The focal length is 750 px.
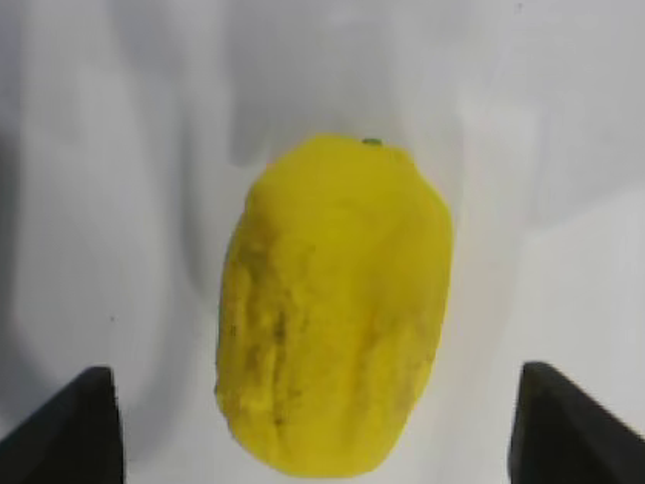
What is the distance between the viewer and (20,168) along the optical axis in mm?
198

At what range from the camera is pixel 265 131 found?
0.182 meters

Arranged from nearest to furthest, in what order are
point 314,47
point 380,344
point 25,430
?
point 25,430, point 380,344, point 314,47

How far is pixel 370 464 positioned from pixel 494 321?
4.9 cm

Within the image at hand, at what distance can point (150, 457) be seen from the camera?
197 mm

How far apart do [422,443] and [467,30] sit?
0.096m

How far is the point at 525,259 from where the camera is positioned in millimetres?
170

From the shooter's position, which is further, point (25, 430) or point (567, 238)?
point (567, 238)

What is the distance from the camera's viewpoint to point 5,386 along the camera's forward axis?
0.205 meters

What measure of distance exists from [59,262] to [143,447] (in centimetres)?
5.3

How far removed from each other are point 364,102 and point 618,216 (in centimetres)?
6.2

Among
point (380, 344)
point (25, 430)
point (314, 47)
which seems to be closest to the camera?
point (25, 430)

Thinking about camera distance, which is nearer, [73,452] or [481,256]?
[73,452]

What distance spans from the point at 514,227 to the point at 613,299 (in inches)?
1.04

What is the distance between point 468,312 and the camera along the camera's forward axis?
175 millimetres

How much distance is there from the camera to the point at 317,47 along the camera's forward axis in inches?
7.00

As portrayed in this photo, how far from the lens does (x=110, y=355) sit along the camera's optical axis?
0.196m

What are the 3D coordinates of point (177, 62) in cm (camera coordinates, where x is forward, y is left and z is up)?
(18.6, 3.5, 4.4)

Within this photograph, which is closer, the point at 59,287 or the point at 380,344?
the point at 380,344

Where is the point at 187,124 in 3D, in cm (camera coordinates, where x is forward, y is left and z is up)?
(18.7, 3.3, 2.9)

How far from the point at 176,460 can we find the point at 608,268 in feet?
0.384

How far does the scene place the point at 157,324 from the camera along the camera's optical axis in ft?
0.634

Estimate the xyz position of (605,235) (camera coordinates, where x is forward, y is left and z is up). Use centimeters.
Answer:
(16.6, -6.2, 0.1)
